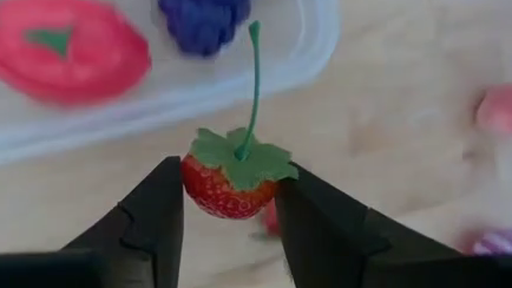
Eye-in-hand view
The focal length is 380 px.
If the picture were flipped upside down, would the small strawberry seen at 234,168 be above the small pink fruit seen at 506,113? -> Yes.
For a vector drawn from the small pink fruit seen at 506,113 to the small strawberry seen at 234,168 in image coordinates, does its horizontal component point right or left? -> Left.
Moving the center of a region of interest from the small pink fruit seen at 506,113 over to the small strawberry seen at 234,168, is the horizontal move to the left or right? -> Left.
